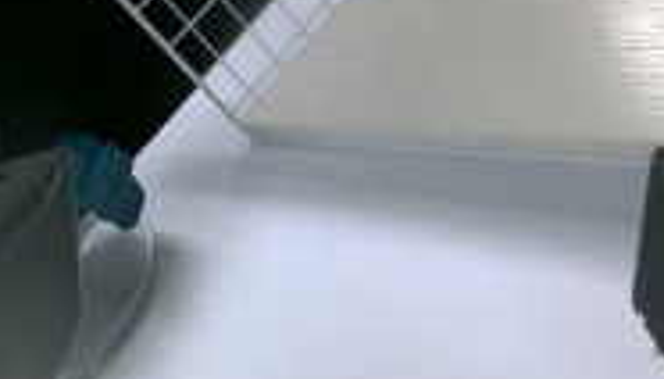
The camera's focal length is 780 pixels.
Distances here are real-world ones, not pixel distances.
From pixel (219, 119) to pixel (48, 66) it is 843 millimetres.
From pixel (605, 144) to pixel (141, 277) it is 234 millimetres.
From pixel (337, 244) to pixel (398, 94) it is 75 millimetres.
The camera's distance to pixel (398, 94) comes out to 347 millimetres.
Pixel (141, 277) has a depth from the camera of 386 millimetres.
